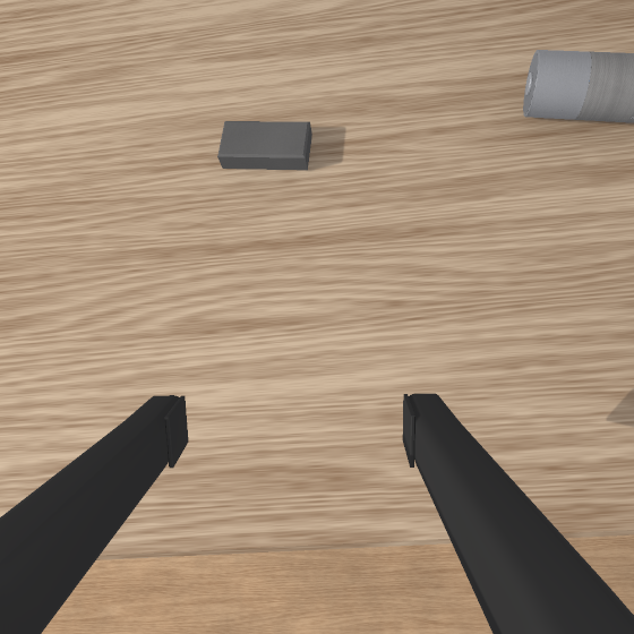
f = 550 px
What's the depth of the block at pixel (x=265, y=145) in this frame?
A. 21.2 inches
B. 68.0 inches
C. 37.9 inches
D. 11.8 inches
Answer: D
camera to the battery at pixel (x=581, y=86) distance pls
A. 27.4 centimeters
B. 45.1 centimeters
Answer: A
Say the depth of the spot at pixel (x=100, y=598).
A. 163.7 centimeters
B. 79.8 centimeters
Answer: B
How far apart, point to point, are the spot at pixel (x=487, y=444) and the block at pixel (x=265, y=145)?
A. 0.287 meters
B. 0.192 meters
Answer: B
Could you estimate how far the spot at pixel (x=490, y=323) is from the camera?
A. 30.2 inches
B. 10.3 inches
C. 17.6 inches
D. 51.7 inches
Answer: B
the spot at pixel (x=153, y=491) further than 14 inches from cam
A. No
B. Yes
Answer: A
